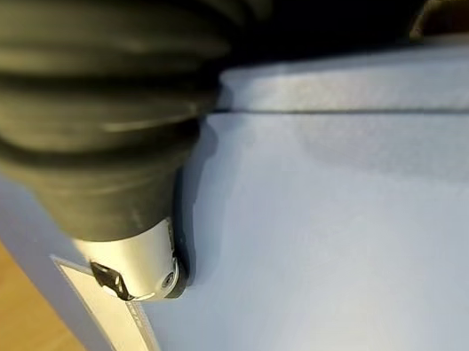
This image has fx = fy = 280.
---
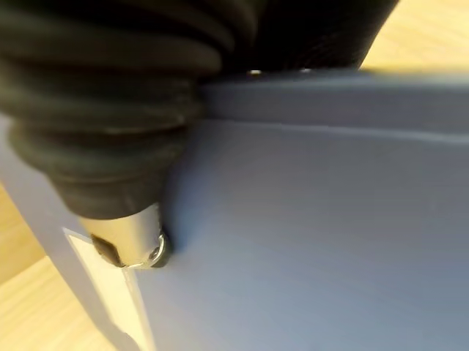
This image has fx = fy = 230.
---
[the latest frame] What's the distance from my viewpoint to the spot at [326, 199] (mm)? It's about 64 mm away.
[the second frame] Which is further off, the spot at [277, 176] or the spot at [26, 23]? That would be the spot at [277, 176].
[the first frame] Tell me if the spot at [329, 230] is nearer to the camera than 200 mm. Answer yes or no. yes
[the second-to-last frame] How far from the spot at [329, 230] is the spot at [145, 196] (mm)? Just about 52 mm.
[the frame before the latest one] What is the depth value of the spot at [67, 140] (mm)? That's 64 mm.
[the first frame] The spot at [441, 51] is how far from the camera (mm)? Maybe 46 mm.
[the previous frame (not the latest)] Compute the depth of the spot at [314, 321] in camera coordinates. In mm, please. 94 mm from the camera.
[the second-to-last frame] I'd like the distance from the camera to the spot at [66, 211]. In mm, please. 80 mm or so.
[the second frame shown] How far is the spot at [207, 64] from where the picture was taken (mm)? Close to 61 mm.
